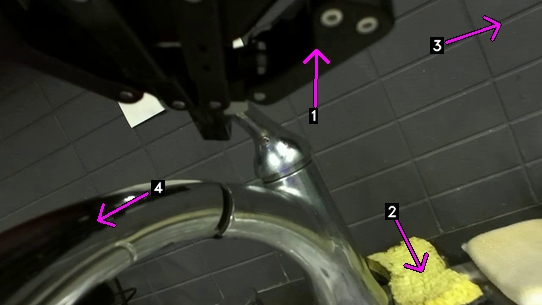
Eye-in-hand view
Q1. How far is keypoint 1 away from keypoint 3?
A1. 12.1 inches

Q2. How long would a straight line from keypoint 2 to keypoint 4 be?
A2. 10.7 inches

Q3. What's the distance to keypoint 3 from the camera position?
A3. 11.8 inches

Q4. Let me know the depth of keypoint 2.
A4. 11.0 inches

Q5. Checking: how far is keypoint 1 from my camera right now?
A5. 3.6 inches

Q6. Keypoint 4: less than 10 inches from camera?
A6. yes

